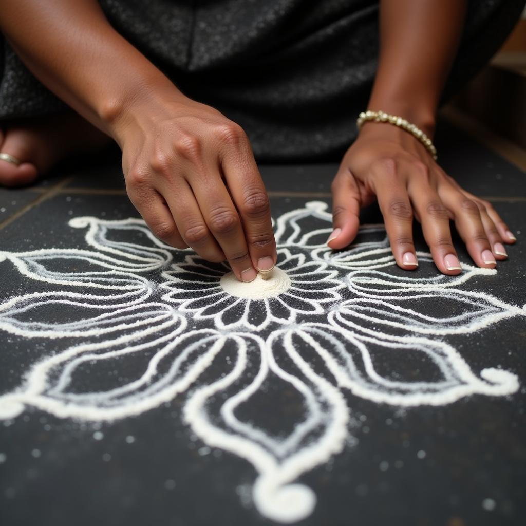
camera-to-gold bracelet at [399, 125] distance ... 607mm.
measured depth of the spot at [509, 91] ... 829mm.
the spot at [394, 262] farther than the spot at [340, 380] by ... 118mm.
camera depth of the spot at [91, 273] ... 509mm.
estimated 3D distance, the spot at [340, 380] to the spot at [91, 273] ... 183mm.
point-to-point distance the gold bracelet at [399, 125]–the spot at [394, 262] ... 129mm.
